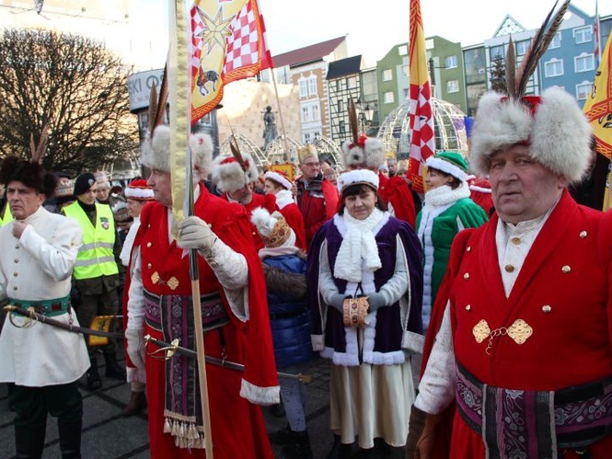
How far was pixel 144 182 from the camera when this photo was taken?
225 inches

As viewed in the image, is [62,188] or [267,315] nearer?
[267,315]

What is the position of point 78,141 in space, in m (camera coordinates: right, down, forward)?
(-9.38, -3.65, 22.15)

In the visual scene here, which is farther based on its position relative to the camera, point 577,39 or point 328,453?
point 577,39

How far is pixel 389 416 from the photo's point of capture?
3.57 m

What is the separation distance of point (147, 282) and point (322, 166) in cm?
652

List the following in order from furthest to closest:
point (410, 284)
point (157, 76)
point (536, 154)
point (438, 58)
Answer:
point (438, 58) → point (157, 76) → point (410, 284) → point (536, 154)

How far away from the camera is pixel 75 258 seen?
11.4 feet

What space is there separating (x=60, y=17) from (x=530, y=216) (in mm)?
41576

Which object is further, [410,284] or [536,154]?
[410,284]

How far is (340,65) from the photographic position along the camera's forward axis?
184 feet

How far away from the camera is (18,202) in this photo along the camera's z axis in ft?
11.3

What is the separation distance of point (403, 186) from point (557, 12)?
458cm

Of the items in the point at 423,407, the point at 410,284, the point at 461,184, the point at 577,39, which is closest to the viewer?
the point at 423,407

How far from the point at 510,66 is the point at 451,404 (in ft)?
4.21

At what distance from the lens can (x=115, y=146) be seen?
2278cm

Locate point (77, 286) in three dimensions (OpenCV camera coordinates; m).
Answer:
(-2.35, 0.59, 5.53)

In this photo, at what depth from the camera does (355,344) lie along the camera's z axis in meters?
3.52

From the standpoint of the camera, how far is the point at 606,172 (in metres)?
4.03

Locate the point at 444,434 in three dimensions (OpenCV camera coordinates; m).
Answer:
(0.54, 0.81, 2.12)

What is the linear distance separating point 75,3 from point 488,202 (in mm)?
27775

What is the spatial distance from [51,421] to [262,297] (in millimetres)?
2925

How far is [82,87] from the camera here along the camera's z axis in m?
22.4
